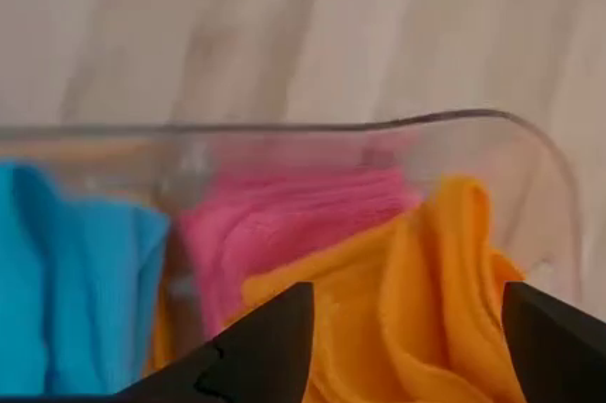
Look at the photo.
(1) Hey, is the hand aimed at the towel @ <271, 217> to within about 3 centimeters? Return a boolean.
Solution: False
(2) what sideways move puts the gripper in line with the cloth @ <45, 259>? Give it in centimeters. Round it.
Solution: 12 centimeters left
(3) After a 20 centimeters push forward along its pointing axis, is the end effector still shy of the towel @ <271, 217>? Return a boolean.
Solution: False
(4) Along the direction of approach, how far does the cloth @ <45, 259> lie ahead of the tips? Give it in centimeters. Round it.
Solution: 4 centimeters
